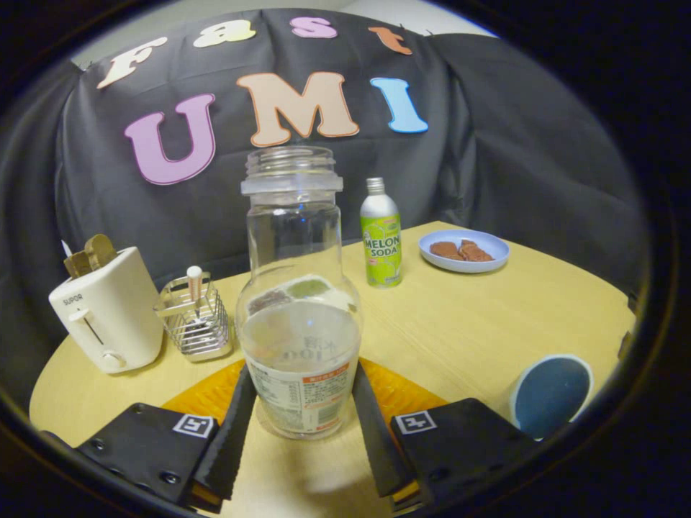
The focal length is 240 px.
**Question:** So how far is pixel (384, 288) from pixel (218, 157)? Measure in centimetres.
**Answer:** 56.1 cm.

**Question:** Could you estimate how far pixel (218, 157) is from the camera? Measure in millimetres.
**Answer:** 514 mm.

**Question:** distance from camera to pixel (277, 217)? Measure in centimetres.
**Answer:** 8.3 cm.

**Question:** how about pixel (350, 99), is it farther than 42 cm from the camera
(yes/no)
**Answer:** Yes.

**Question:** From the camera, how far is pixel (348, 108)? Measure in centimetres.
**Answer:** 60.8 cm.

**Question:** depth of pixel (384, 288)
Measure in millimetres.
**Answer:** 364 mm.

